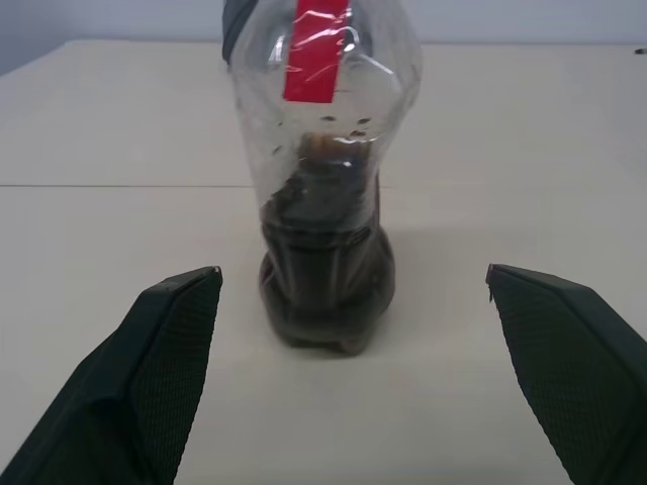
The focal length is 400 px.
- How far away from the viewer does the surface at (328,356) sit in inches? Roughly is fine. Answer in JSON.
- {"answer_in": 7}
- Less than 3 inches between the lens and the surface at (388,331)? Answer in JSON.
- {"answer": false}
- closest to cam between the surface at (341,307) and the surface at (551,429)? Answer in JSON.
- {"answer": "surface at (551,429)"}
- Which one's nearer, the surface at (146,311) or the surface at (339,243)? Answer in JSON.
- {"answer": "surface at (146,311)"}
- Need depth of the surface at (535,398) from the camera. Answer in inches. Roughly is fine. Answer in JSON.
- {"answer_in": 3}
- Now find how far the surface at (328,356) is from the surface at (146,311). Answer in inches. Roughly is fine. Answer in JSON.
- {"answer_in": 4}
